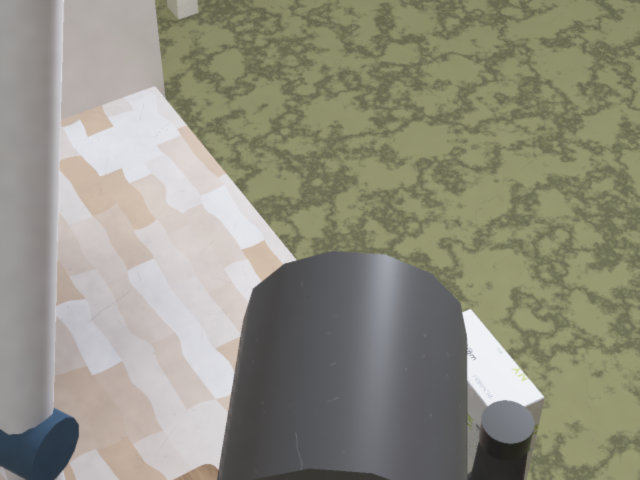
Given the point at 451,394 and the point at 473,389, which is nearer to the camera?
the point at 451,394

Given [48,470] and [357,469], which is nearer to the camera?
[357,469]

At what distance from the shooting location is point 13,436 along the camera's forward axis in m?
0.845

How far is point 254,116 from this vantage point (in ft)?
8.881

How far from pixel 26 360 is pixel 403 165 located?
1.839 metres

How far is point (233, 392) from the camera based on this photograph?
532 millimetres

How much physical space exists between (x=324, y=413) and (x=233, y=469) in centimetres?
4.3

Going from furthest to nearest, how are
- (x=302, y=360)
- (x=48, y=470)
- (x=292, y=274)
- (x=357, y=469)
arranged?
(x=48, y=470), (x=292, y=274), (x=302, y=360), (x=357, y=469)

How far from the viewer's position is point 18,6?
67.9 cm

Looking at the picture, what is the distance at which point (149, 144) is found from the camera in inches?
52.01

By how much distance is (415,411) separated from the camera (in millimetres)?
486

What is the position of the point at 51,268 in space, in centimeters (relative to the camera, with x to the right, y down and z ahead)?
(-17.0, 1.8, 78.6)

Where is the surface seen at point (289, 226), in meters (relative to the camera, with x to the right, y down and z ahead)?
(-0.061, -0.027, 2.471)

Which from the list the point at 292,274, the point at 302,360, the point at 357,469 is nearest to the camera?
the point at 357,469

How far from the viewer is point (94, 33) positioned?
130.0 centimetres

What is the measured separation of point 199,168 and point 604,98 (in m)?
1.662

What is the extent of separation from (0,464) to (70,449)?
4.9 cm

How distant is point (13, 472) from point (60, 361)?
0.856 feet

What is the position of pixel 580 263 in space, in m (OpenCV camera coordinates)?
(0.505, 0.046, 2.404)

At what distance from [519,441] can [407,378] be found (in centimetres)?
22.1

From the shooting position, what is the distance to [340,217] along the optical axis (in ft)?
8.168

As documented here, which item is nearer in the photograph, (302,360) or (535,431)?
(302,360)

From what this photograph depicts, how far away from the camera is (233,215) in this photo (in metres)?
1.247
